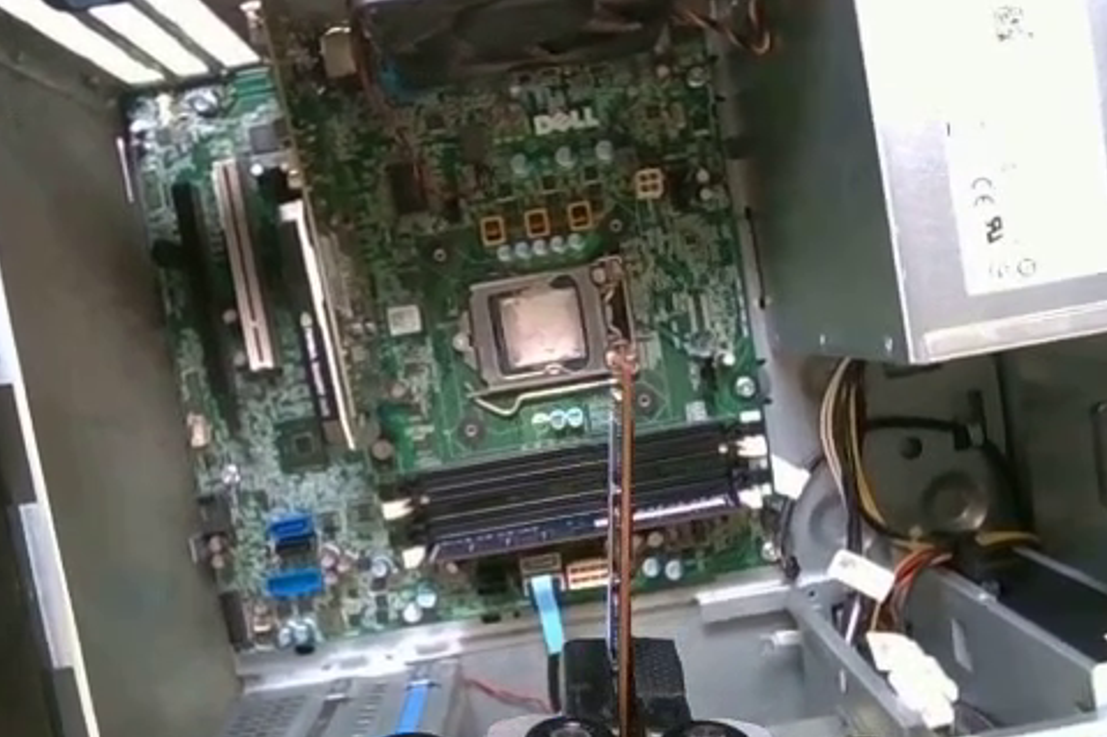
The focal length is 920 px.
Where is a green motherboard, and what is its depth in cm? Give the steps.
Location: (493, 227)
Endpoints: (176, 365), (741, 267)
Size in the image = sqrt((741 - 176)^2 + (365 - 267)^2) = 573 px
Physical size ≈ 24.2 cm
Distance from the camera = focal length * physical size / size in the image = 920 * 24.2 / 573 = 38.9 cm
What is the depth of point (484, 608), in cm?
39.7
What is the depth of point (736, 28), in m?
0.33
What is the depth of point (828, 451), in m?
0.40
